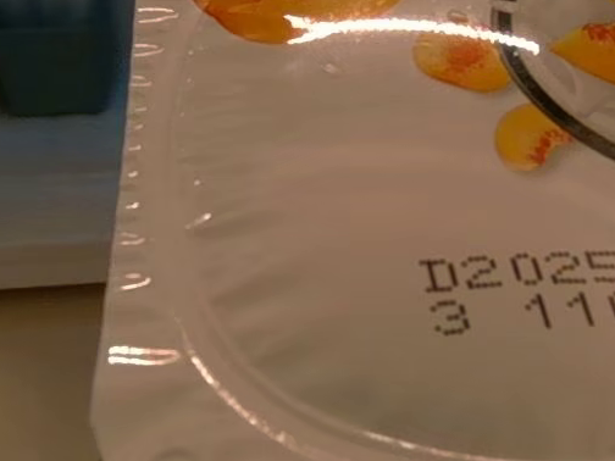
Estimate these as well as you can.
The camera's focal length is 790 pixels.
From the camera's viewpoint, the closer of the surface at x=53, y=437 and the surface at x=64, y=146 is the surface at x=53, y=437.
The actual distance between the surface at x=70, y=425 and the surface at x=3, y=316 is close to eleven centimetres.
Measured point to point, the surface at x=31, y=150 and the surface at x=35, y=264 are ten centimetres apart.
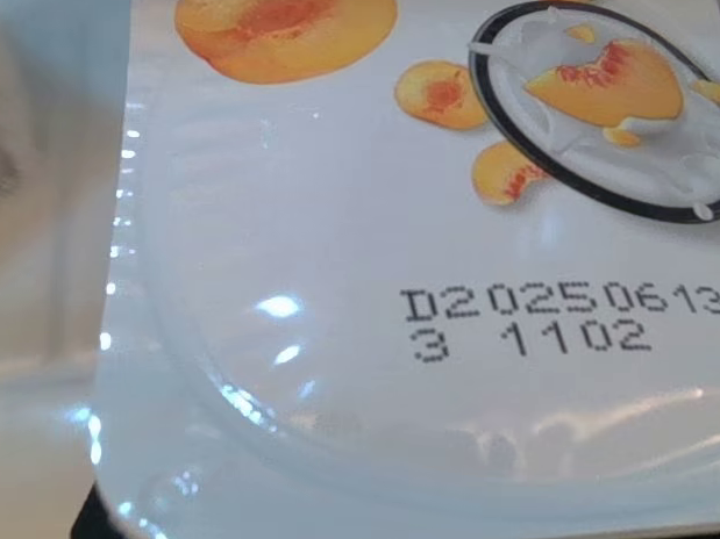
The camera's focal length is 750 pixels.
From the camera's viewpoint, the closer of the surface at x=55, y=467 and the surface at x=91, y=121 is the surface at x=55, y=467.
The actual distance between the surface at x=52, y=338 and the surface at x=55, y=467 is close to three centimetres.
Measured point to point, the surface at x=66, y=299 and the surface at x=91, y=121 are six centimetres apart.
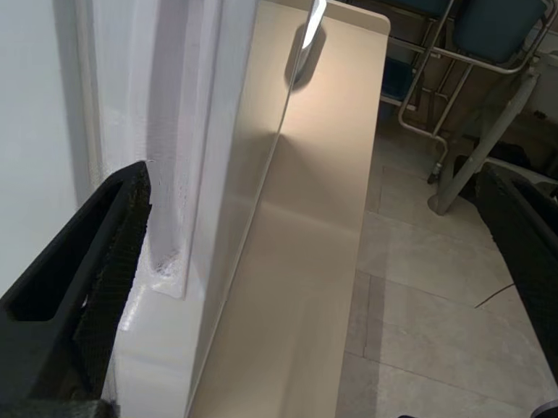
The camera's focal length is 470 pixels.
From the camera's viewpoint, the closer of the surface at x=548, y=39 and the surface at x=86, y=51 is the surface at x=86, y=51.
The actual distance between the surface at x=548, y=6 and the surface at x=410, y=387 is close to one hundred twenty-seven centimetres.
Measured point to point, the surface at x=548, y=39 and the surface at x=276, y=238 are one hundred sixty-three centimetres apart.
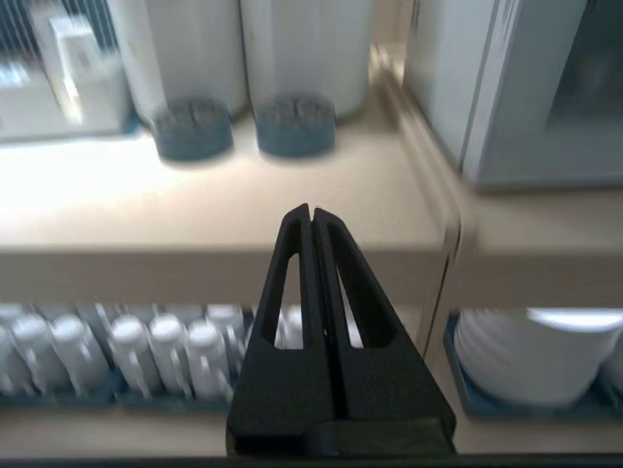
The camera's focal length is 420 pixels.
From the camera's viewpoint, the closer of the white boxy mini fridge at x=446, y=84 and the surface at x=556, y=56 is the surface at x=556, y=56.
The actual distance between the white boxy mini fridge at x=446, y=84 and the surface at x=487, y=32 is close to twelve centimetres.
Measured point to point, the surface at x=408, y=149 and the surface at x=501, y=257 are twenty-one centimetres apart.
